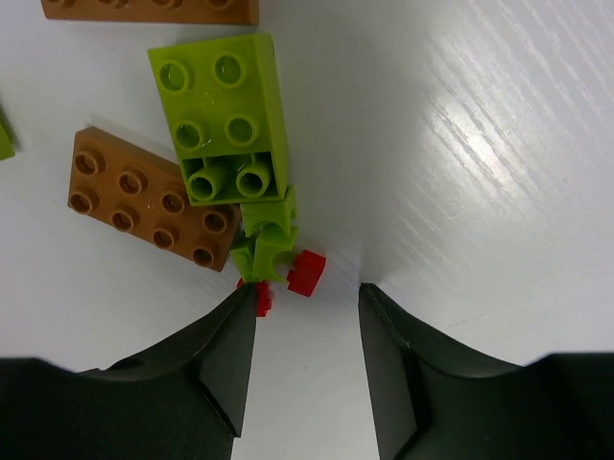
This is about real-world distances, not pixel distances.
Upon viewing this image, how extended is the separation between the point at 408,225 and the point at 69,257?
0.476 ft

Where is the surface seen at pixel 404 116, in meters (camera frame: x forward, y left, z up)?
(0.121, -0.029, 0.038)

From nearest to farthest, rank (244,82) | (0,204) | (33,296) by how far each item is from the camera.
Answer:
1. (244,82)
2. (0,204)
3. (33,296)

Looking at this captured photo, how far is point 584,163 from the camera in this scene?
120mm

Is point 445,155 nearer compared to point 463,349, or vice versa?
point 463,349

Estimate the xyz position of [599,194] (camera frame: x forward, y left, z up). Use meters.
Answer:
(0.124, -0.095, 0.014)

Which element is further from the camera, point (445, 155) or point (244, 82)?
point (445, 155)

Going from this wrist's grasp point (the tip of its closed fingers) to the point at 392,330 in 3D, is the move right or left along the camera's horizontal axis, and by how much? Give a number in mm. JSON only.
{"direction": "right", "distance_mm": 22}

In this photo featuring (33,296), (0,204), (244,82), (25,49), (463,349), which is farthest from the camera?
(33,296)

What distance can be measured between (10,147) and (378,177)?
13.5 centimetres

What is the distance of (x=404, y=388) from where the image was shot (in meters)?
0.076

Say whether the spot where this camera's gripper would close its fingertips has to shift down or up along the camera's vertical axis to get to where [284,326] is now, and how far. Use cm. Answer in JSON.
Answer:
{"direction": "down", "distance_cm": 1.9}

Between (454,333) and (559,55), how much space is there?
107 millimetres

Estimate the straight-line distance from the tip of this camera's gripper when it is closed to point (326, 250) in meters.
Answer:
0.017

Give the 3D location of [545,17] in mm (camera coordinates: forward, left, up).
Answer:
(104, -64, 60)

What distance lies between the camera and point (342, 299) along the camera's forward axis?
0.518 ft

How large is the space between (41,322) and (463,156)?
0.208m

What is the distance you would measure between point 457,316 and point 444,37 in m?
0.104

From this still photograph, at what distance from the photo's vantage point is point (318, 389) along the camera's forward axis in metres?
0.186

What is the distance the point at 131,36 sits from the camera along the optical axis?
0.389 ft

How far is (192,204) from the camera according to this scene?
0.125 meters

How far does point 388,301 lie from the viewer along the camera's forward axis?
11.8 centimetres

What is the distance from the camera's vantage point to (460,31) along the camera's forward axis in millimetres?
108

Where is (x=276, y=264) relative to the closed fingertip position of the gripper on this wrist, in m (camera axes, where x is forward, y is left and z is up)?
(-0.005, 0.011, 0.010)

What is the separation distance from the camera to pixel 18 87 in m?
0.131

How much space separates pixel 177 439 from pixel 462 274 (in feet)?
0.384

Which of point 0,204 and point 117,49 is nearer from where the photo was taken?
point 117,49
